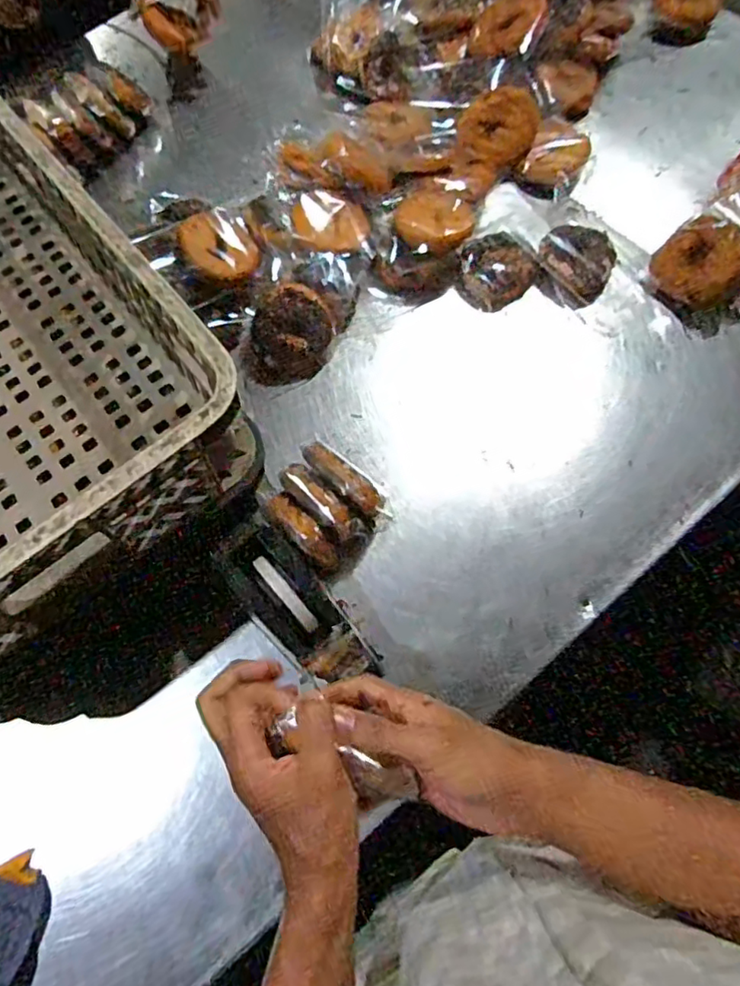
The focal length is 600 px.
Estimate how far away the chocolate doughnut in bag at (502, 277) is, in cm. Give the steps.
Edge pixels: (457, 273), (539, 273)
Real size ≈ 10.4 cm
Size in pixels = 539 − 457 = 82 px
Distance from the camera = focal length × real size ÷ size in pixels = 600 × 10.4 ÷ 82 = 76.1 cm
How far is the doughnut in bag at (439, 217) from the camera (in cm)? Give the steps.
Edge pixels: (392, 221), (475, 221)
Real size ≈ 10.4 cm
Size in pixels = 475 − 392 = 83 px
Distance from the camera = focal length × real size ÷ size in pixels = 600 × 10.4 ÷ 83 = 75.2 cm
